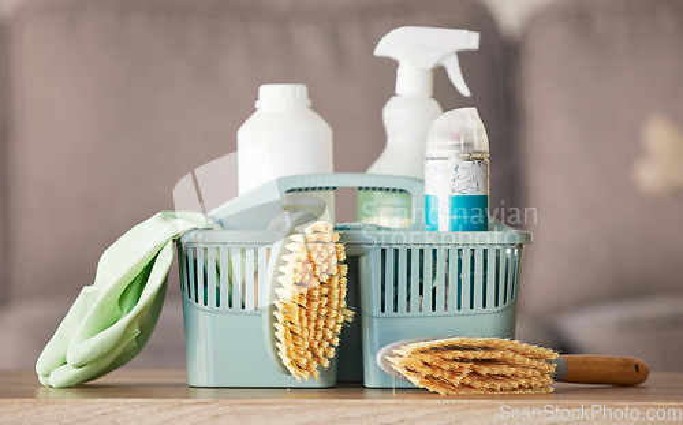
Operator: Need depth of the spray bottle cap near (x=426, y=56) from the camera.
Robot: 131.1 centimeters
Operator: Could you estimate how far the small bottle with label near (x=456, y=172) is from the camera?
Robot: 112.8 centimeters
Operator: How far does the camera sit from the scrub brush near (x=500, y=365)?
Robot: 110.1 centimeters
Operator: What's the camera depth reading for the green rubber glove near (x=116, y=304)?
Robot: 118.1 centimeters
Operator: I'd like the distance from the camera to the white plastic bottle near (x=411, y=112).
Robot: 129.8 centimeters
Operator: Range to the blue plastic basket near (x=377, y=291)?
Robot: 114.3 centimeters
